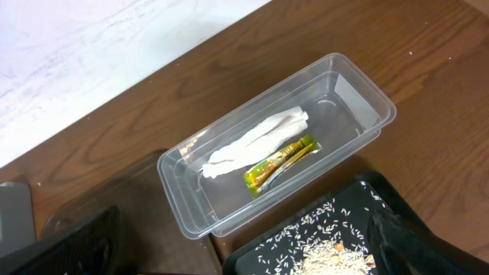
**Question:** Q: lateral offset of the white tissue at column 283, row 125 from the end effector's fingertips. Reply in plain English.
**Answer:** Should be 2.6 inches right.

**Question:** The white tissue at column 283, row 125: still ahead of the fingertips after they advance 20 inches in the direction they face? Answer yes or no.
**Answer:** No.

